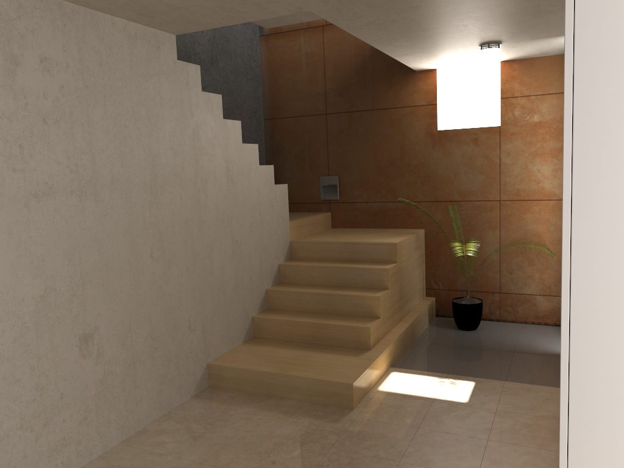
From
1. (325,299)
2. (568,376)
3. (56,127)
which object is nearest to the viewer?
(568,376)

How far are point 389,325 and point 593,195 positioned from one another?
3306mm

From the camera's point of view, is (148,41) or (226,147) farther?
(226,147)

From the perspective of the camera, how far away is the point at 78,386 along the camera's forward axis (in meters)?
2.94

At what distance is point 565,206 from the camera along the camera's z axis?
1387mm

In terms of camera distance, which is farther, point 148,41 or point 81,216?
point 148,41

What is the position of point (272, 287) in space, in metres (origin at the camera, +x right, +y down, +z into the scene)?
(-0.35, 0.48, 4.79)

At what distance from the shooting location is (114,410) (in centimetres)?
318

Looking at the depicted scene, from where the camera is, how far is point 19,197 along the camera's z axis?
261 centimetres

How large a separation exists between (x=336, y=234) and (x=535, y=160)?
6.63 ft

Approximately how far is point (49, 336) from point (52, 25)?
5.21 feet

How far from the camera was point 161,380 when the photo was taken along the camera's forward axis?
3.55m

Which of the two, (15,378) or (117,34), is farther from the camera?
(117,34)

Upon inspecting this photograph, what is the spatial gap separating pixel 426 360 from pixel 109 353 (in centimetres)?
250

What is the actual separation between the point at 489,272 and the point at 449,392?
1.97 meters

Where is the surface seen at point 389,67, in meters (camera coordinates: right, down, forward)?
(0.79, -1.71, 5.55)

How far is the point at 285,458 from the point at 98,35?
257cm

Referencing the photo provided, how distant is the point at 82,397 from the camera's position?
2.97 meters

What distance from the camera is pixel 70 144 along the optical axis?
2875 millimetres

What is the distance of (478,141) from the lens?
5.27m

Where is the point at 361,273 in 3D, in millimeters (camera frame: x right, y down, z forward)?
(419, 336, 4621)

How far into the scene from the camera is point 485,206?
17.4 ft

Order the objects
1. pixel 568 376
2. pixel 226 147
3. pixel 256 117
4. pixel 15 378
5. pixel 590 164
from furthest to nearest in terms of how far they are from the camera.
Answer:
pixel 256 117 > pixel 226 147 > pixel 15 378 > pixel 568 376 > pixel 590 164
